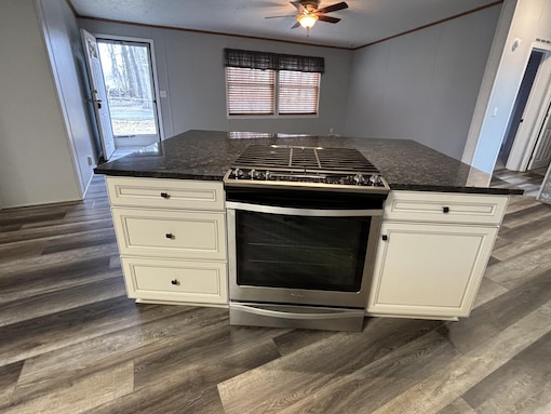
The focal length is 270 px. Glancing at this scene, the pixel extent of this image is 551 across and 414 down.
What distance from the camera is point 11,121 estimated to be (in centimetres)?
265

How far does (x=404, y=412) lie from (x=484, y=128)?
11.3 ft

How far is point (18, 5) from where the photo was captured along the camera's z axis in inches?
92.6

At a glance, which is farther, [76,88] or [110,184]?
[76,88]

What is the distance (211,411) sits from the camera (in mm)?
1215

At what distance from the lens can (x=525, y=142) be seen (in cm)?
433

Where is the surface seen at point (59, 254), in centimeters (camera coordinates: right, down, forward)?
(-168, 36, 221)

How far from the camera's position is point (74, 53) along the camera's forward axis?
373cm

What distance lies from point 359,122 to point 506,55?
354 cm

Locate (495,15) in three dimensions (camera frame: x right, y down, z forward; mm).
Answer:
(2771, -2410, 3158)

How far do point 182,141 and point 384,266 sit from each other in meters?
1.62

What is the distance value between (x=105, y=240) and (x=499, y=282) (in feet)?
10.4

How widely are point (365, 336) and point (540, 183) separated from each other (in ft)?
14.7

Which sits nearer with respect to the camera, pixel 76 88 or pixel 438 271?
pixel 438 271

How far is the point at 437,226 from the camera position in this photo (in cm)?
135

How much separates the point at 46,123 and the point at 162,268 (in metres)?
2.34

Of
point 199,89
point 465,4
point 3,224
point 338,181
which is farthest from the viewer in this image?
point 199,89

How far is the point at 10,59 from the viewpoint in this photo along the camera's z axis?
2.48 meters

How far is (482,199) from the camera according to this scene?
1.27 m

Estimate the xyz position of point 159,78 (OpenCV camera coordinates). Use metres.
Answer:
(-2.20, -2.47, 5.12)

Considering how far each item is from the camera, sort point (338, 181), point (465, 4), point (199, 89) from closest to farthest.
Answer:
point (338, 181), point (465, 4), point (199, 89)

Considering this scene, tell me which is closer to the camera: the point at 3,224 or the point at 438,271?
the point at 438,271

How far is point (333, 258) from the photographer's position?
144 cm
